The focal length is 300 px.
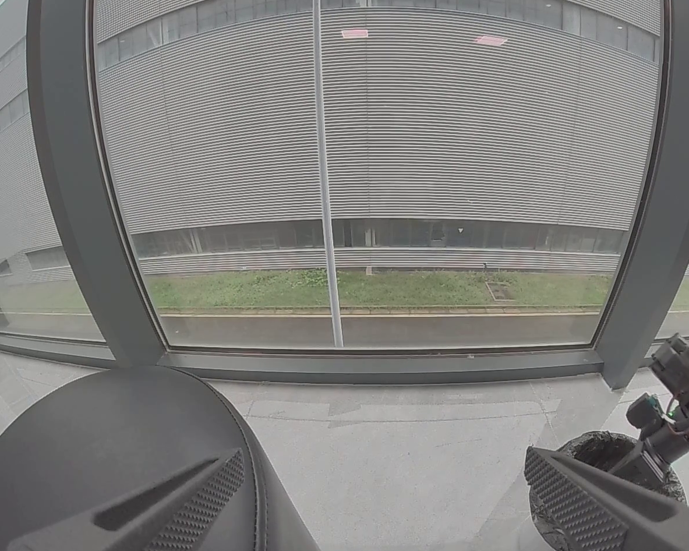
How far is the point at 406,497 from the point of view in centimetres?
49.8

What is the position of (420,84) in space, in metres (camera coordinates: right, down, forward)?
(0.145, -0.392, 0.551)

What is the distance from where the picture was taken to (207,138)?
636 mm

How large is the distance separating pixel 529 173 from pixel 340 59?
1.558ft

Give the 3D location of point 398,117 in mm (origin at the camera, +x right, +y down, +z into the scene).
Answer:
(104, -329, 586)

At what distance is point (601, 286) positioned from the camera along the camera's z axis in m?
0.686

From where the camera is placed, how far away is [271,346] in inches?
34.62

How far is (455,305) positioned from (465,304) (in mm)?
26

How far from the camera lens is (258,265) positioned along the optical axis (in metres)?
0.767

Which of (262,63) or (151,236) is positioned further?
(151,236)

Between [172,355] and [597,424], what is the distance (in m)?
1.266

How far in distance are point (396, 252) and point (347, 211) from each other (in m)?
0.152

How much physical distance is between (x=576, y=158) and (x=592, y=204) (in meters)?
0.131

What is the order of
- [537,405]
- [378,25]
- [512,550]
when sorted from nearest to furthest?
[512,550] < [378,25] < [537,405]

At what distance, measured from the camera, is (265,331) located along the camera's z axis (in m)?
0.858

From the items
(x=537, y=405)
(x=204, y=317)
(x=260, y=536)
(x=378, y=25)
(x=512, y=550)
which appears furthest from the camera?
(x=204, y=317)

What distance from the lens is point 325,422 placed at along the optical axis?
691 mm

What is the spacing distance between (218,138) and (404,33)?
1.467 ft

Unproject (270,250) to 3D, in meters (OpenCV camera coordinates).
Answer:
(-0.182, -0.063, 0.745)

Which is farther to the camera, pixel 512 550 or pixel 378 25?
pixel 378 25

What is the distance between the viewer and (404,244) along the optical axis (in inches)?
27.84

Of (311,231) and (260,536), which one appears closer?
(260,536)

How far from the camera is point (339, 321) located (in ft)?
2.668
